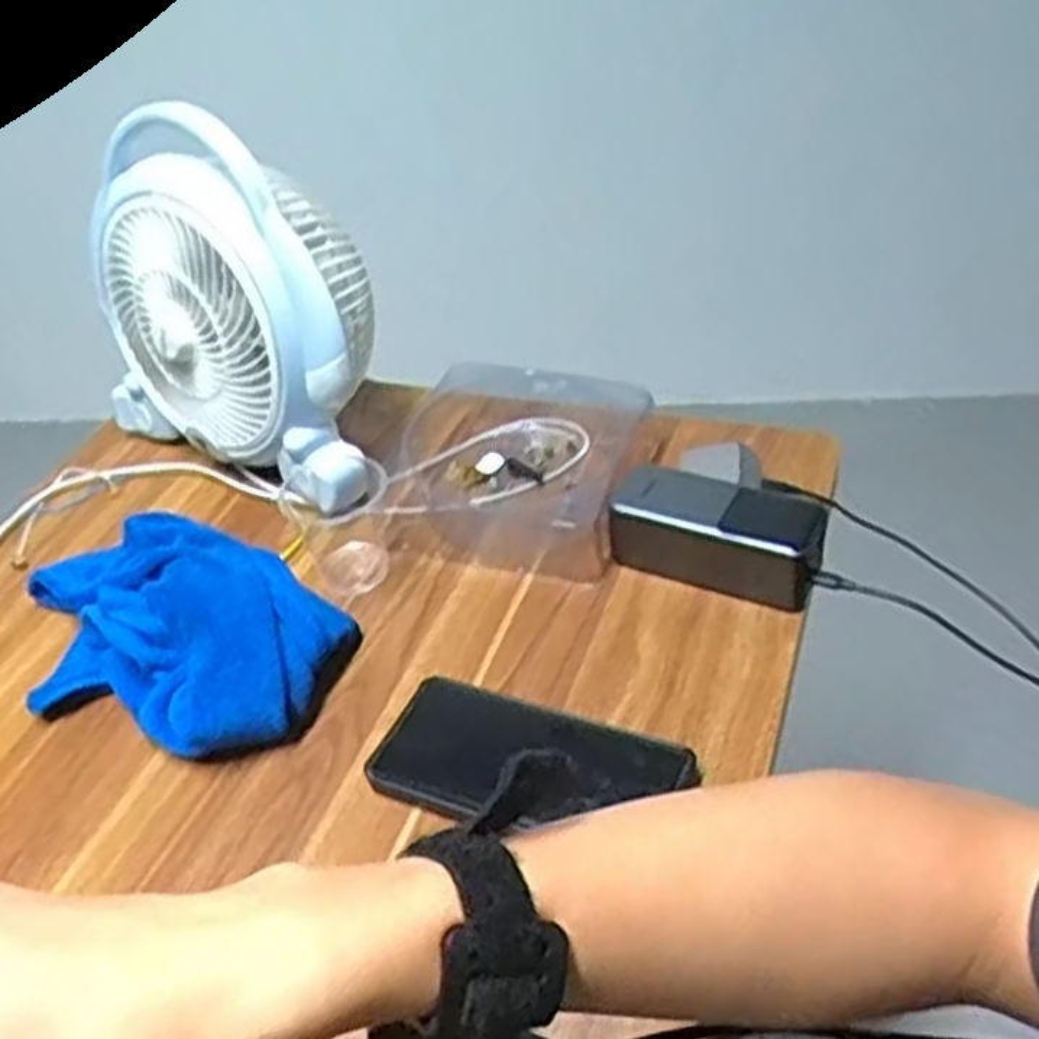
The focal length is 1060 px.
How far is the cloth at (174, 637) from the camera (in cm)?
65.6
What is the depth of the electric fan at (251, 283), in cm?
78.5
